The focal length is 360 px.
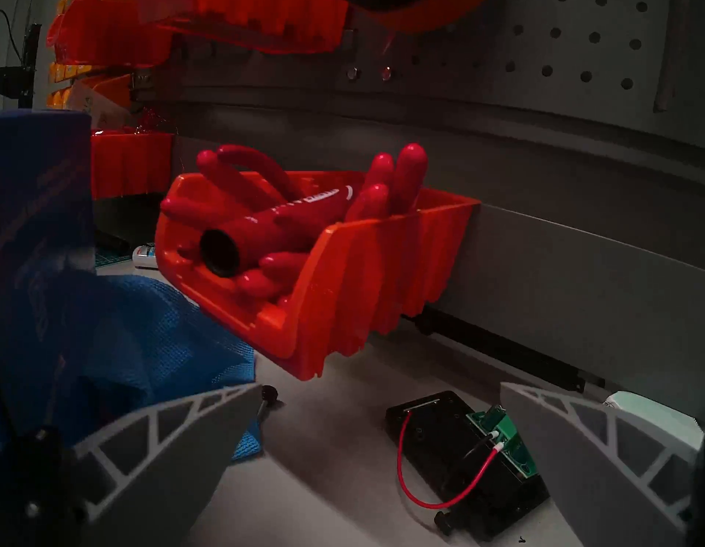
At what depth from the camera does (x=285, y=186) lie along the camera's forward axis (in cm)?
19.0

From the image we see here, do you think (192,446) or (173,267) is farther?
(173,267)

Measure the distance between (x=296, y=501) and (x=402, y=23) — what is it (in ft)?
0.992

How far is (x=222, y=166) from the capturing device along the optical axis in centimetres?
16.0

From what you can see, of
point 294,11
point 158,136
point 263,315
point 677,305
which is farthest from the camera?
point 158,136

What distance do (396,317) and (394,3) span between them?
182 mm

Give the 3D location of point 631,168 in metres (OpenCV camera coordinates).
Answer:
(0.172, -0.067, 0.196)

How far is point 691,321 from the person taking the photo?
159 mm

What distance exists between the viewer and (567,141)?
214 millimetres

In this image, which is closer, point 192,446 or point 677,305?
point 192,446

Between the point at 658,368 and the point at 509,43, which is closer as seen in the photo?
the point at 658,368

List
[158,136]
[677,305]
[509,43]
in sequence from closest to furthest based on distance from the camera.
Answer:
1. [677,305]
2. [509,43]
3. [158,136]

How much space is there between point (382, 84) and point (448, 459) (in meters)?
0.279

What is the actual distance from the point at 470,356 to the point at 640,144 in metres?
0.238

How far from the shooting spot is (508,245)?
0.217m

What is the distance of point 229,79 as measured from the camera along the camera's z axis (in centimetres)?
40.5

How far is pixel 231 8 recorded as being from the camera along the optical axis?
0.214 m

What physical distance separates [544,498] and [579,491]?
0.503 feet

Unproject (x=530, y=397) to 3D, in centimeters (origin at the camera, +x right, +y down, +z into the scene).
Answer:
(4.7, 3.3, 8.7)

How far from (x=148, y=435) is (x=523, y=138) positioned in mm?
259

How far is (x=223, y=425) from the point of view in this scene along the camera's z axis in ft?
0.287

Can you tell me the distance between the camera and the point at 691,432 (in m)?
0.150

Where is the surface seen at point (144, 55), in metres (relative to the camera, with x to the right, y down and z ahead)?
(-0.279, -0.291, 0.444)
